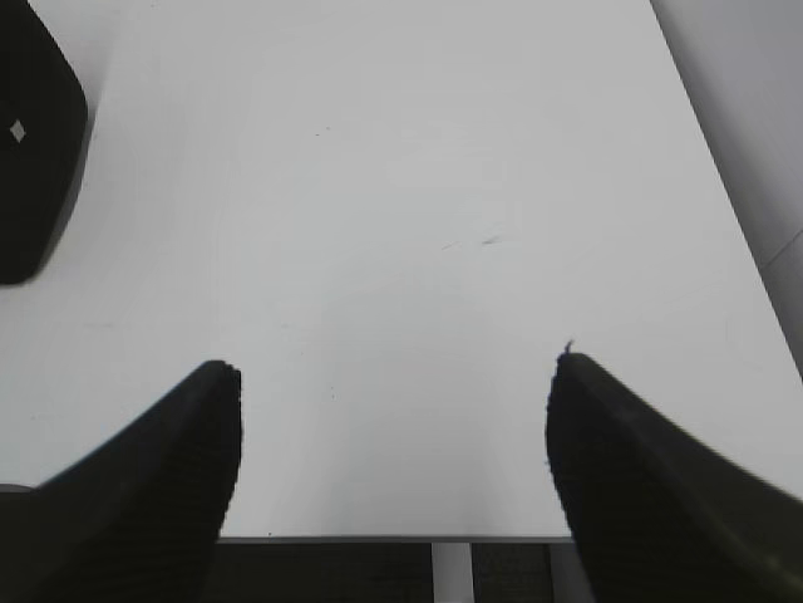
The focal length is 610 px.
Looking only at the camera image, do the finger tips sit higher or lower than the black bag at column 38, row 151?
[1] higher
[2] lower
[2]
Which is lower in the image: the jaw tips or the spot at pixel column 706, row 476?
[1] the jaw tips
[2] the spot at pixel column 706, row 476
[2]
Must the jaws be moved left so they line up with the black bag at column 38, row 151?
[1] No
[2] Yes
[2]
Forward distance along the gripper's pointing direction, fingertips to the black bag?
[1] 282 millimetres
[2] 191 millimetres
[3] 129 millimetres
[1]
